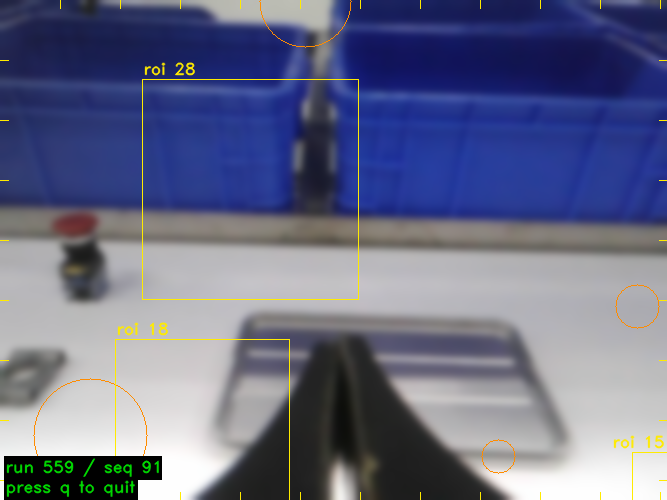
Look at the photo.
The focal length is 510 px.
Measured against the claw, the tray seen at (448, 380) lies right.
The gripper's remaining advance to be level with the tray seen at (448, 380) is 9.2 inches.
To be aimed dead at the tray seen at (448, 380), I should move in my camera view down.
